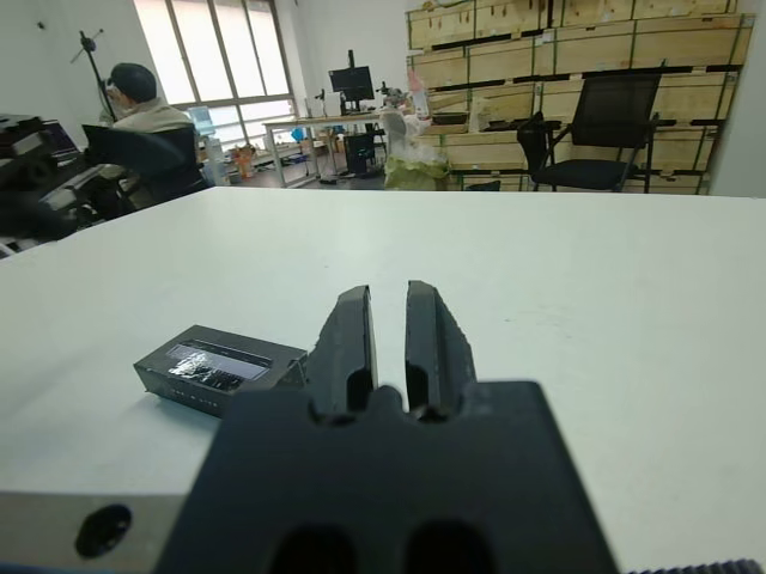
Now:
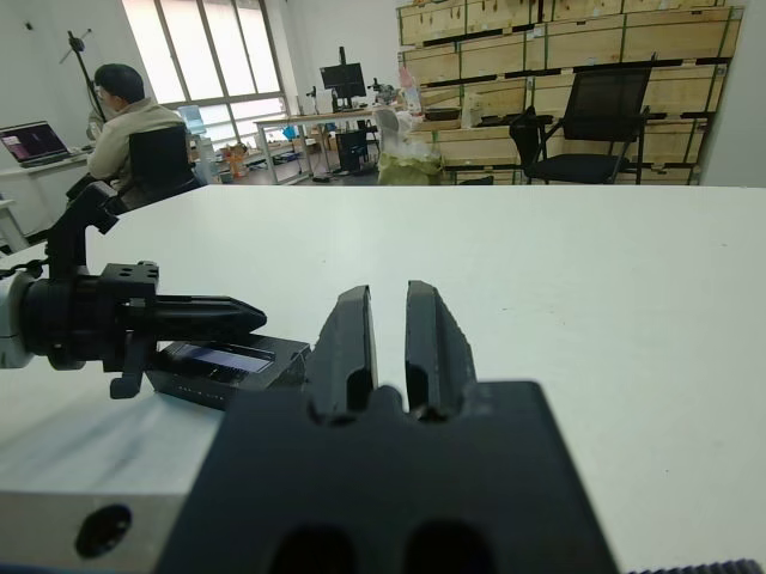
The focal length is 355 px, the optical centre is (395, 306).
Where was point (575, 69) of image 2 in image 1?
[583, 75]
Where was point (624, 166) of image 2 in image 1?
[632, 173]
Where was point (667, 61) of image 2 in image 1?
[677, 68]
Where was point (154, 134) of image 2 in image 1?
[164, 134]
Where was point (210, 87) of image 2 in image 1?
[220, 89]
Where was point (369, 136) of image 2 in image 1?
[376, 139]
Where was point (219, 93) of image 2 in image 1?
[229, 95]
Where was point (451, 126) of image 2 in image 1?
[459, 130]
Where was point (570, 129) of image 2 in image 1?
[578, 135]
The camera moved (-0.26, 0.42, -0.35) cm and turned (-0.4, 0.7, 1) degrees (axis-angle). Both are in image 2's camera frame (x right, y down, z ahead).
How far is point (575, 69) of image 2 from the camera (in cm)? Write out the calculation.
Match in image 1: (583, 75)
Lens distortion: small
With the camera's turn undone = (583, 75) rotated by (0.4, -0.7, -1) degrees = (574, 70)
Parallax in x = 574 - 575 = -1 px, too small to triangulate
Depth by eye ≈ 221.1 cm
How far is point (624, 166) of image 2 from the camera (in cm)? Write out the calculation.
Match in image 1: (632, 173)
Lens distortion: small
With the camera's turn undone = (632, 173) rotated by (0.4, -0.7, -1) degrees = (624, 167)
Parallax in y = 167 - 166 = 1 px, too small to triangulate
Depth by eye ≈ 213.7 cm
